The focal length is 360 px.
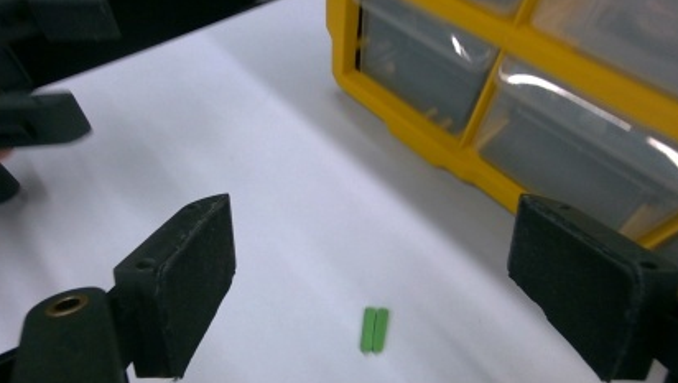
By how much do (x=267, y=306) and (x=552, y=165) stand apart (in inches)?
7.76

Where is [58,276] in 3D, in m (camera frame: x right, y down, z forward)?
(-0.179, 0.055, 0.227)

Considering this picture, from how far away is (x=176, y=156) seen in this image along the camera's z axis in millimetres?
286

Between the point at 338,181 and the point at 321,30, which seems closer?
the point at 338,181

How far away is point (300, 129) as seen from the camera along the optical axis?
306 mm

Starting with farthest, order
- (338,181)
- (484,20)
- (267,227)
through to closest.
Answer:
(338,181) → (267,227) → (484,20)

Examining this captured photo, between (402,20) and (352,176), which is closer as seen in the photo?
(402,20)

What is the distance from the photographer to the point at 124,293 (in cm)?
6.4

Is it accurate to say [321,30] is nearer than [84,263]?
No

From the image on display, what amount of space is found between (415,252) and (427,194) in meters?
0.050

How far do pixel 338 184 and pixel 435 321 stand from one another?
4.62 inches

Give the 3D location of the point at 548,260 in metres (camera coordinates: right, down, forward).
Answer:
(0.050, 0.017, 0.085)

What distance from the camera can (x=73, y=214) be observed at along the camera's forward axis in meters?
0.253

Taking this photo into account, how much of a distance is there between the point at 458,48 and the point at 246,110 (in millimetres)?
187

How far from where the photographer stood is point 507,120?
0.743ft

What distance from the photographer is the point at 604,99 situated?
0.168 meters

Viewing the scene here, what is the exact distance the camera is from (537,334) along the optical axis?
0.695 ft

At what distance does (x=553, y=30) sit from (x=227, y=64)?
0.283m

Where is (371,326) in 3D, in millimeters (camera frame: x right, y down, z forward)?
(19, 80, 211)

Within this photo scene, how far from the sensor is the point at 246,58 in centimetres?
35.9

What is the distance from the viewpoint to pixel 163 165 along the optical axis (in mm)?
281

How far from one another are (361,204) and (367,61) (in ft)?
0.403

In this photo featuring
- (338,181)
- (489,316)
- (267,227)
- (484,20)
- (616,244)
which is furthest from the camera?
(338,181)
